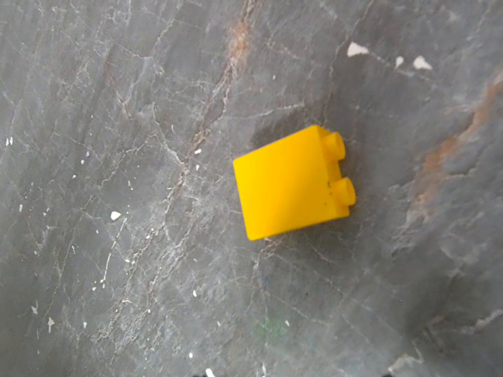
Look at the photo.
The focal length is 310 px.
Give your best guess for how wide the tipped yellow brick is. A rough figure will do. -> 4cm
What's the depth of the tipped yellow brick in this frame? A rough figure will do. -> 11cm
